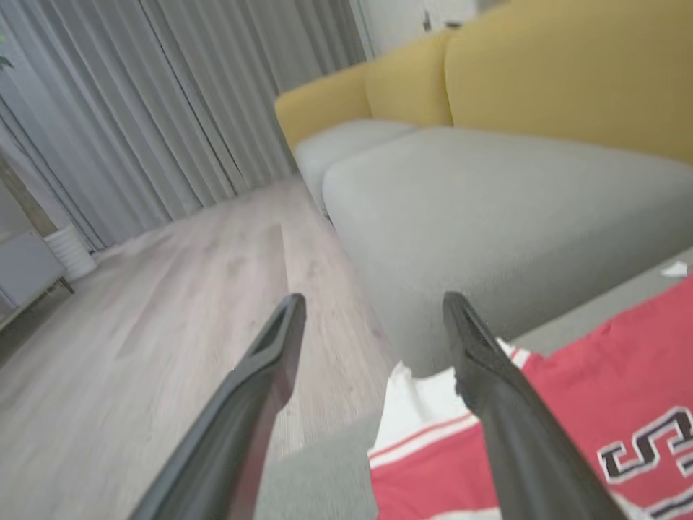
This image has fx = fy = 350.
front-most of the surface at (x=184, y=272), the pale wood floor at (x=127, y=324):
The pale wood floor at (x=127, y=324).
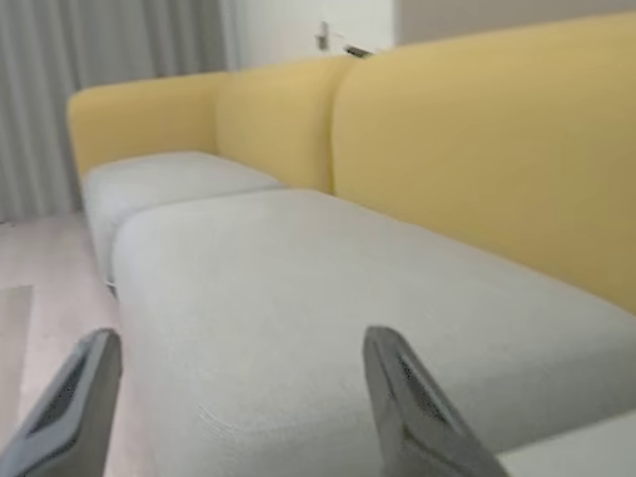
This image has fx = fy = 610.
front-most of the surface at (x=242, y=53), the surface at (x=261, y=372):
The surface at (x=261, y=372).
